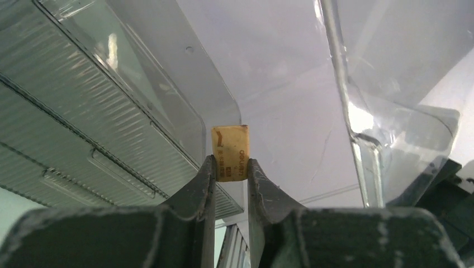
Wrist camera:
Please estimate the real-world length of the small beige strip, taking its longest visible dimension.
-> 32 mm.
Quick check: width of the small beige strip?
-> 20 mm.
